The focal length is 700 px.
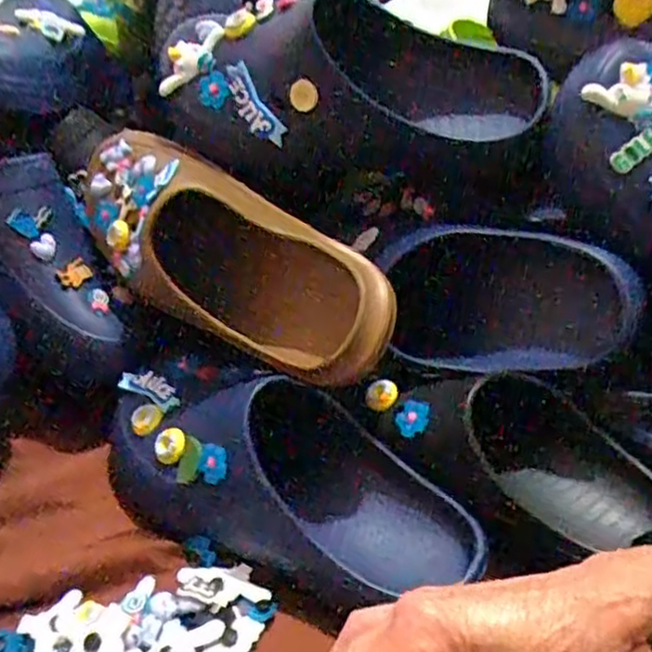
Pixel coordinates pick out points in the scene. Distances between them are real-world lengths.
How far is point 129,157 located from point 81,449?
0.764ft

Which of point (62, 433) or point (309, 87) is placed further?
point (62, 433)

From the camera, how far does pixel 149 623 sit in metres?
0.424

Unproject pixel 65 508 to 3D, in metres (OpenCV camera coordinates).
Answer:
(-0.192, 0.135, 0.514)

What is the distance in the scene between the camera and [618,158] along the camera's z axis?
44.1cm

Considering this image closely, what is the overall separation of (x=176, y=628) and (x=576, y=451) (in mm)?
282

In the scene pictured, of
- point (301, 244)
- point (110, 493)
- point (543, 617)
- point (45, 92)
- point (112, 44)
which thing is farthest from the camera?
point (112, 44)

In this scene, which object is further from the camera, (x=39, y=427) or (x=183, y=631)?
(x=39, y=427)

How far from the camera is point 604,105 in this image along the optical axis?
0.440 metres

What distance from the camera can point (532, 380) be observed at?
18.54 inches

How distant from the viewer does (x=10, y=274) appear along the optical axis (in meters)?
0.524

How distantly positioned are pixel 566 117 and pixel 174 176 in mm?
264

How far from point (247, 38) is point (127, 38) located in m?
0.303

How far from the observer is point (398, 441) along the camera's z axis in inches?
18.24

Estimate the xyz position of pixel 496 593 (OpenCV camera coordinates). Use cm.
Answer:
(7.4, 11.6, 30.2)

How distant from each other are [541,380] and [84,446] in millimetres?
351

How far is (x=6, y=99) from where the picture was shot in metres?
0.556

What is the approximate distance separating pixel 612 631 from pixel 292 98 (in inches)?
14.89

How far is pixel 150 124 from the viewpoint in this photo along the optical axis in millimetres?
744

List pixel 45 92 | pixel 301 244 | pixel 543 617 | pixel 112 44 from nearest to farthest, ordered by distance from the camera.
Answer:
pixel 543 617, pixel 301 244, pixel 45 92, pixel 112 44

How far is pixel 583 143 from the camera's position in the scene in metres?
0.443

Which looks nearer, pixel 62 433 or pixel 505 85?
pixel 505 85

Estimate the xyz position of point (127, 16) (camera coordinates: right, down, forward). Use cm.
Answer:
(-21.7, -33.9, 76.1)
